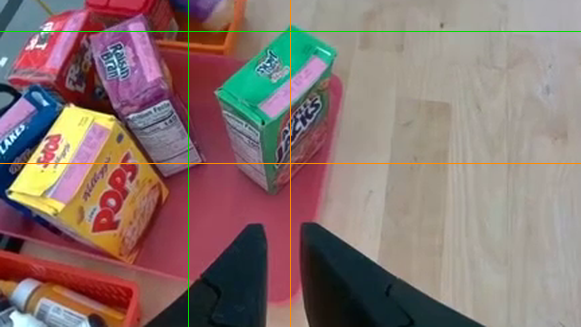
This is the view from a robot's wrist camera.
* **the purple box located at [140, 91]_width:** 39 millimeters
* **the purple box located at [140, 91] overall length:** 129 millimeters
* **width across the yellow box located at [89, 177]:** 75 millimeters
